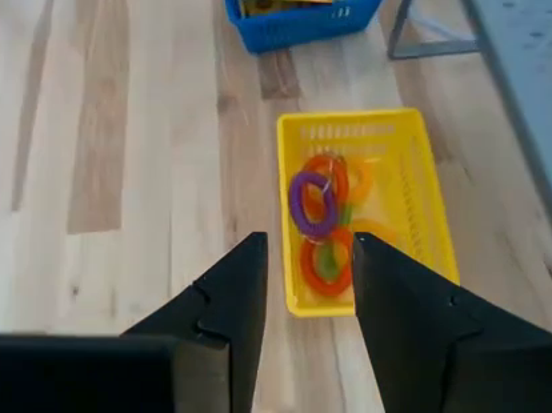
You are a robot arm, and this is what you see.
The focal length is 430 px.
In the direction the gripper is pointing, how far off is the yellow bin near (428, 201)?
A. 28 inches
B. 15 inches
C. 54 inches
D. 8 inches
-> D
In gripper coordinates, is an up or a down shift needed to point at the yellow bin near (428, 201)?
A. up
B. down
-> B
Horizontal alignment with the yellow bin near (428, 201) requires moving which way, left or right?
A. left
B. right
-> B
